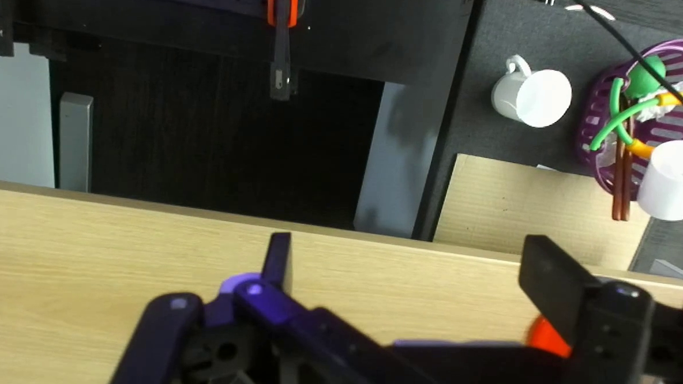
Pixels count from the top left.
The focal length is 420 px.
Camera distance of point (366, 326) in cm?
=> Around 54.4 centimeters
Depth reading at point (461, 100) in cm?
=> Around 63.7 centimeters
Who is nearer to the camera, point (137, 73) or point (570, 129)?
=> Point (570, 129)
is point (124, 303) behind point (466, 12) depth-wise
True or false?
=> False
